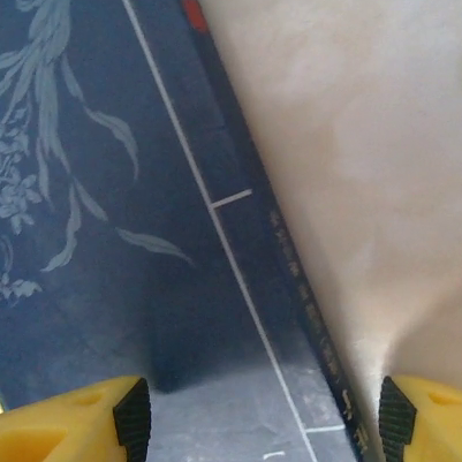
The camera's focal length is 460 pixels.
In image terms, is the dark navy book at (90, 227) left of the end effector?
Yes.
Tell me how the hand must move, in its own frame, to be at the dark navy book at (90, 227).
Left: 0.040 m; up: 0.028 m; forward: 0.024 m.
